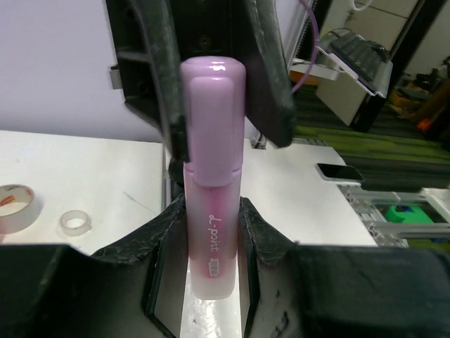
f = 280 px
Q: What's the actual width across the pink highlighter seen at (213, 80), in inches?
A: 0.9 in.
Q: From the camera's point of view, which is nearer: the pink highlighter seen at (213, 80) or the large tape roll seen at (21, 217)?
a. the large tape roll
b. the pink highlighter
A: b
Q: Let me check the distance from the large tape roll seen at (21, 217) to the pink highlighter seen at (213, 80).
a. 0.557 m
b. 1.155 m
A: a
